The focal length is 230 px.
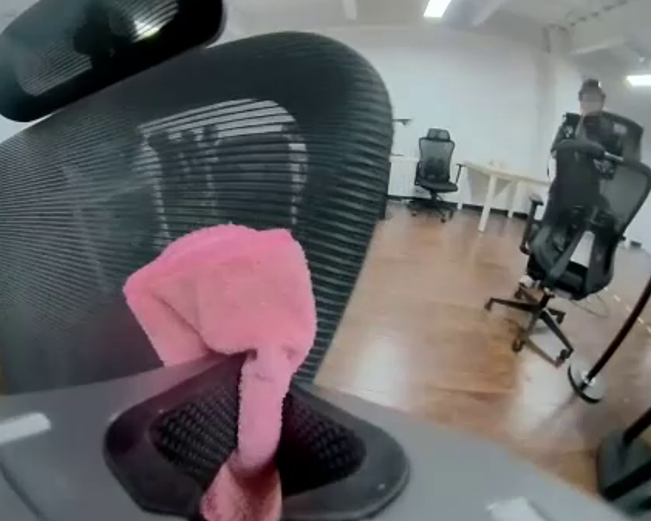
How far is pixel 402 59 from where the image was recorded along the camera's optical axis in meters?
2.610

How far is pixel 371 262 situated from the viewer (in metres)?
2.003

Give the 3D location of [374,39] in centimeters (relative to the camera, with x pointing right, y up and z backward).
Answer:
(88.2, 298.6, -252.1)

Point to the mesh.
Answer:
(276, 132)

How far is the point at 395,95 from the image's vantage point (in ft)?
9.362

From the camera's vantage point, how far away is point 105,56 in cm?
10.3

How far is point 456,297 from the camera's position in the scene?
1629 mm

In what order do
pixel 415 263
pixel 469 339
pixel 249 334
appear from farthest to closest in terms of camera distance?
pixel 415 263 → pixel 469 339 → pixel 249 334

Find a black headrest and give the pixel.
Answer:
(99,8)

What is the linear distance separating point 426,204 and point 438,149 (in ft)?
2.710

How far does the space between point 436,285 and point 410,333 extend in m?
0.583

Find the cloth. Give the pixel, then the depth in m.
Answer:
[231, 317], 0.086 m

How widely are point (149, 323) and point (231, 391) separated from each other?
5.0cm

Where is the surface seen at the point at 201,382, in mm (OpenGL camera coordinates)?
(-40, -44, -68)

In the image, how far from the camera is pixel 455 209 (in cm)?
343.7

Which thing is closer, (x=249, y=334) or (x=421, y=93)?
(x=249, y=334)

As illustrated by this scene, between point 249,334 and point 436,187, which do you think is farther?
point 436,187

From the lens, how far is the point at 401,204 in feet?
11.293

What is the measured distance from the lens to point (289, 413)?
0.089 m

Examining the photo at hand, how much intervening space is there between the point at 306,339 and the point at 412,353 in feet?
4.224
